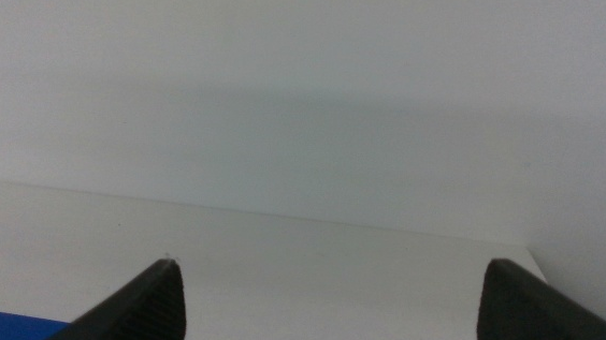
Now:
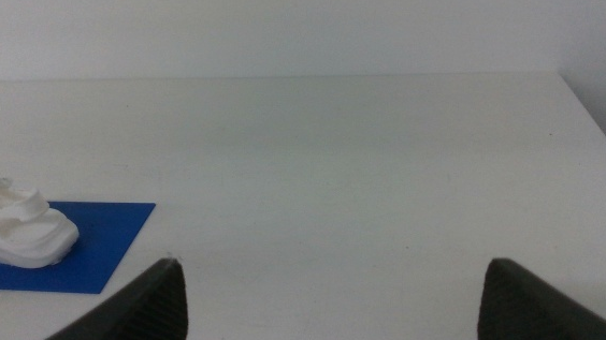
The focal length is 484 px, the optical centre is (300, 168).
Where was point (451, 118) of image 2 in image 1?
[423, 283]
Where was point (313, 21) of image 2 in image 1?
[304, 172]
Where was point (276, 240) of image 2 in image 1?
out of view
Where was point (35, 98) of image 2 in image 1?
[27, 203]
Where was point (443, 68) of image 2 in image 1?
[418, 230]
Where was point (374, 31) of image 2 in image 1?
[358, 188]
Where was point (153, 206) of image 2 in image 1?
hidden
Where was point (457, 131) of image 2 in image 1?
[427, 297]
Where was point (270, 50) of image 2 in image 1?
[261, 191]
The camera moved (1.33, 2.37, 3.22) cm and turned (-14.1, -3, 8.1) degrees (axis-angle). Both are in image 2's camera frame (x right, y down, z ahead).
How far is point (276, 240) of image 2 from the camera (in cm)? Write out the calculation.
Same point in image 1: out of view, so can't triangulate
Depth by eye: about 36.4 cm
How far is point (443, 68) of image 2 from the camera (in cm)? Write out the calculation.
Same point in image 1: (418, 230)
Lens distortion: small
With the camera's turn undone = (418, 230) rotated by (14.1, 3, -8.1) degrees = (445, 91)
Disparity in y = 91 - 68 = 23 px
Pixels from centre = 91 - 168 = -77 px
Depth = (focal length * move down - pixels from centre * move ahead) / disparity = (484 * 2.37 - (-77) * 3.22) / 23 = (1147.08 - (-247.94)) / 23 = 1395.02 / 23 = 60.7 cm
